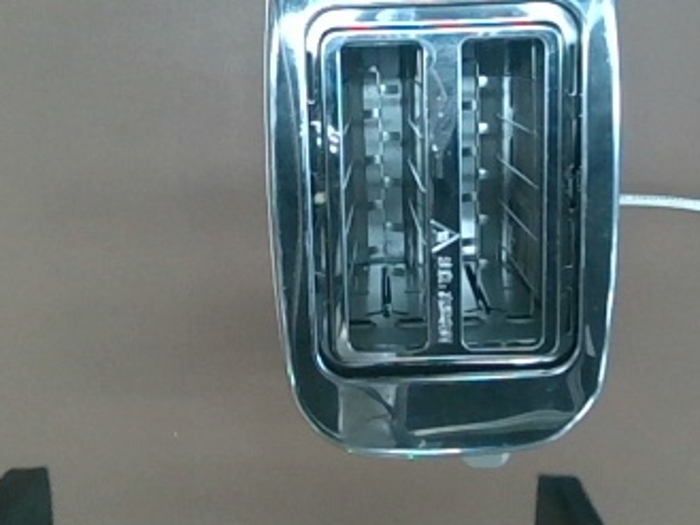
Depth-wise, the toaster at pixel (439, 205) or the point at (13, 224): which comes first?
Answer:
The toaster at pixel (439, 205)
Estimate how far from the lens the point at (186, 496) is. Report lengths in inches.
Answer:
23.9 in
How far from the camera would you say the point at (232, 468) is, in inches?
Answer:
23.6 in
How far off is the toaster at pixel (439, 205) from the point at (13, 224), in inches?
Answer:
13.0 in
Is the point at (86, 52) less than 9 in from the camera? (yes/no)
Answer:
No
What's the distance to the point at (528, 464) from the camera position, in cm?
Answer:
59.4 cm
